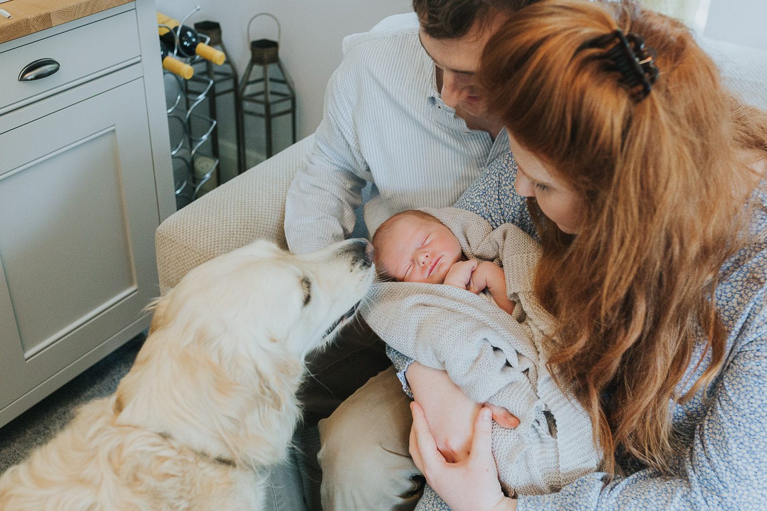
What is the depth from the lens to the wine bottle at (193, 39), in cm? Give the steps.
Edge pixels: (158, 27), (225, 61)
Real size across the view: about 23.9 cm
Size in the image = sqrt((225 - 158)^2 + (61 - 27)^2) = 75 px
Focal length: about 650 px
Depth = focal length * real size / size in the image = 650 * 23.9 / 75 = 207.1 cm
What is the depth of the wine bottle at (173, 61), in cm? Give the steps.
Edge pixels: (160, 47), (194, 73)
Real size across the view: about 12.0 cm
Size in the image = sqrt((194 - 160)^2 + (73 - 47)^2) = 43 px
Depth = focal length * real size / size in the image = 650 * 12.0 / 43 = 181.4 cm
